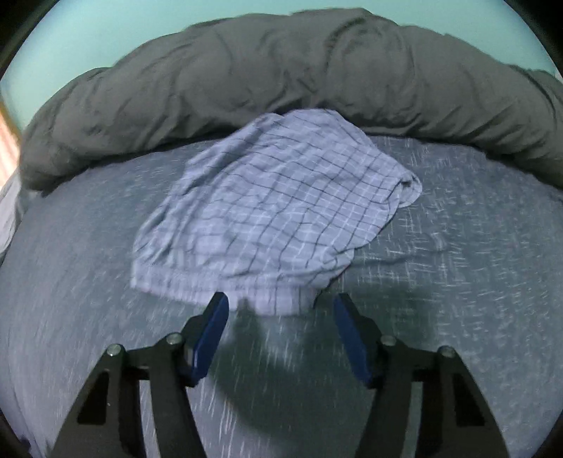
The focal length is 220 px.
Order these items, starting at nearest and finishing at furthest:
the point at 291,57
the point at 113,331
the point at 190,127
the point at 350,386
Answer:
the point at 350,386 → the point at 113,331 → the point at 291,57 → the point at 190,127

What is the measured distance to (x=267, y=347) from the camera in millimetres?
116

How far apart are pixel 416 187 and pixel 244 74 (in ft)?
0.668

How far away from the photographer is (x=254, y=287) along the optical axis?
13.5 centimetres

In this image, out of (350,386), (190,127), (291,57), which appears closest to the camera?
(350,386)

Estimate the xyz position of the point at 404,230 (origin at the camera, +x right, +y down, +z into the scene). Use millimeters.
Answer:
(91, -9, 144)

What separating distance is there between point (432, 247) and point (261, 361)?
5.58 inches

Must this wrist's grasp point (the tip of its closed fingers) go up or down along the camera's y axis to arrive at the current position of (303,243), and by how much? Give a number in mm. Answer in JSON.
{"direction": "up", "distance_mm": 36}

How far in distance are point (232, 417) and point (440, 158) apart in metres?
0.294

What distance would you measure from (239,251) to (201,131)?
0.518 feet

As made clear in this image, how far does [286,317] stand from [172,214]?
5.17 inches

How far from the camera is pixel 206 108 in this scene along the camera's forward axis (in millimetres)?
192

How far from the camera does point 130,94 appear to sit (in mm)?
180

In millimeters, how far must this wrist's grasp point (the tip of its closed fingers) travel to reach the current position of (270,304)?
8

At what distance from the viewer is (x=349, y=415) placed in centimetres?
8.8

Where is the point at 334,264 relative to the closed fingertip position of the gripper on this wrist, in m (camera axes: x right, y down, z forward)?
(0.032, -0.023, 0.008)

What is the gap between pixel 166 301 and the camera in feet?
0.444

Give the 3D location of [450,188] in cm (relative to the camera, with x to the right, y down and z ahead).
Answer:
(16.4, -5.3, 16.0)

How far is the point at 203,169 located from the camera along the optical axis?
180 mm

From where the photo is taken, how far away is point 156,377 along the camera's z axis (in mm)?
51

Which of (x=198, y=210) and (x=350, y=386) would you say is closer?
(x=350, y=386)

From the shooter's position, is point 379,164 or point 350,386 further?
point 379,164

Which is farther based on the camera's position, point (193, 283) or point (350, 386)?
point (193, 283)

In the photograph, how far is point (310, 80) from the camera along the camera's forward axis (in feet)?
0.565

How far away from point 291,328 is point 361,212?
96 millimetres

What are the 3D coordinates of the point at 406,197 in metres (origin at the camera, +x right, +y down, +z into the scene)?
(0.105, -0.039, 0.159)

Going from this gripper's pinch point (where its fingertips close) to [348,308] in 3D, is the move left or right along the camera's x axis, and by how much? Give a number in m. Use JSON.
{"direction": "right", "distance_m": 0.030}
